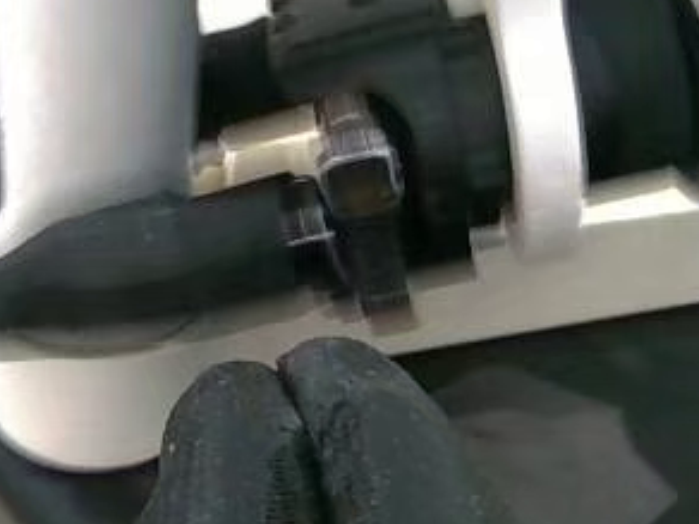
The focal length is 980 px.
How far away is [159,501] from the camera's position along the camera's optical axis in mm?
71

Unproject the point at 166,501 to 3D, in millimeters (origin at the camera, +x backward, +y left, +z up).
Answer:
(-70, 13, -18)

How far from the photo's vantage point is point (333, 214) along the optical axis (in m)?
0.163

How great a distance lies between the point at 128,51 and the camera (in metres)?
0.172

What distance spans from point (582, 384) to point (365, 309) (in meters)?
0.116

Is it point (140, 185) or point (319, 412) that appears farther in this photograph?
point (140, 185)

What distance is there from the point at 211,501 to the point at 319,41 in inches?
4.77

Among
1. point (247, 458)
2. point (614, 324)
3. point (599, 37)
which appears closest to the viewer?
point (247, 458)

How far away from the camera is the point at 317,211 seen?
16.5cm

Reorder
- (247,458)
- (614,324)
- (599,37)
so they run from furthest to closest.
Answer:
(614,324) > (599,37) > (247,458)

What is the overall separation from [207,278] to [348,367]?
88 mm

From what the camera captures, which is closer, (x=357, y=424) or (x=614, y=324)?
(x=357, y=424)

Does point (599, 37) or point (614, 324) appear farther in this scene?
point (614, 324)

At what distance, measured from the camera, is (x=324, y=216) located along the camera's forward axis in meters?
0.164

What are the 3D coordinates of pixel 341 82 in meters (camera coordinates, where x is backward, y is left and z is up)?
(-0.173, 0.002, 0.031)

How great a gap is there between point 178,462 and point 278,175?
105mm

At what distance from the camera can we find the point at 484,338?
0.895 feet

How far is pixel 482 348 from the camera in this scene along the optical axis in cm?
27.5

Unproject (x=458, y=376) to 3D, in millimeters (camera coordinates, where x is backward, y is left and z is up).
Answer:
(-265, -29, -31)

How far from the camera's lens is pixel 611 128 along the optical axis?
0.175 metres

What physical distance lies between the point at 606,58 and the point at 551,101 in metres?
0.020

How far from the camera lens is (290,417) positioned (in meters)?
0.079

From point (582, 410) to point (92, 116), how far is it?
153 millimetres
